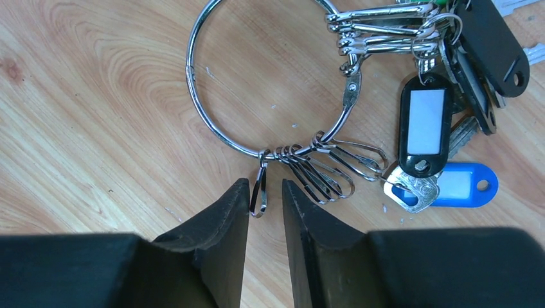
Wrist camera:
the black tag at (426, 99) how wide 2.2 centimeters.
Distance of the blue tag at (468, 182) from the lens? 13.2 centimeters.
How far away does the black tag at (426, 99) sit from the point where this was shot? 12.4 centimeters.
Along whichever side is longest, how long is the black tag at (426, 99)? 4.9 centimeters.
